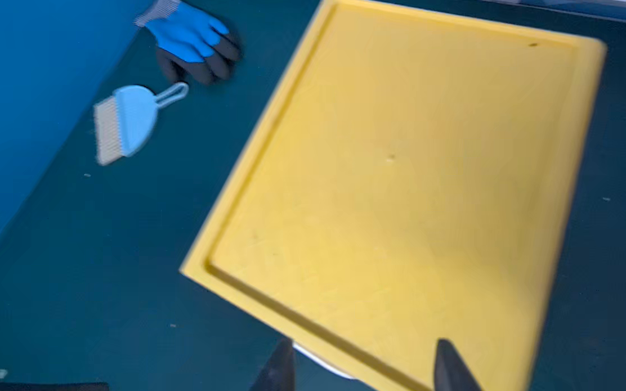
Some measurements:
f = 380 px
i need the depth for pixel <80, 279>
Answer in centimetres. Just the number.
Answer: 56.4
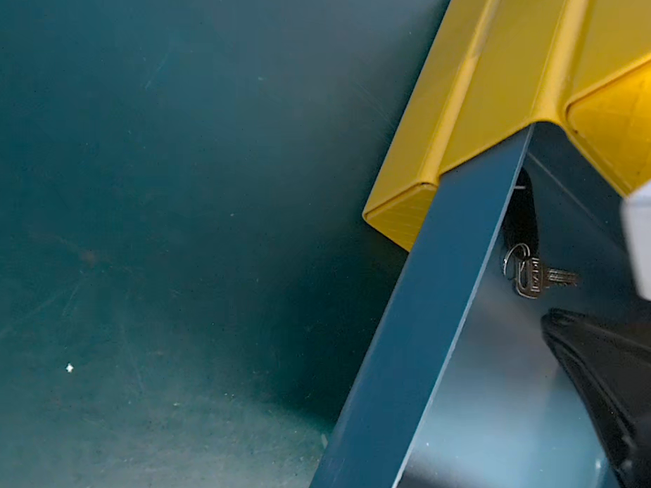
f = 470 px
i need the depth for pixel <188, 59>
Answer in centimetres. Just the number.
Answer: 26.5
